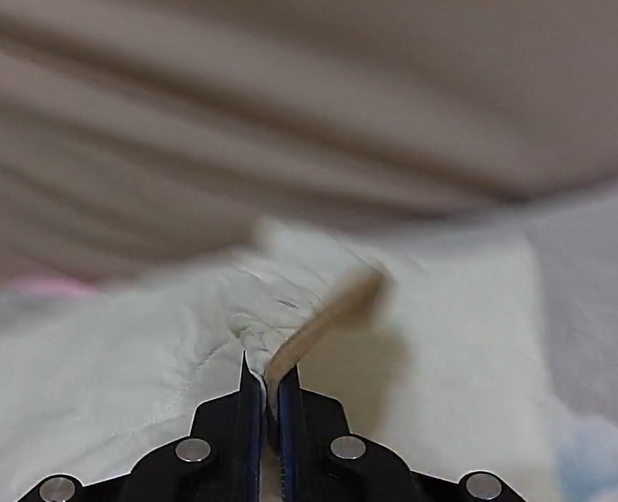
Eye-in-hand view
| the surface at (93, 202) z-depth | 36.0 cm |
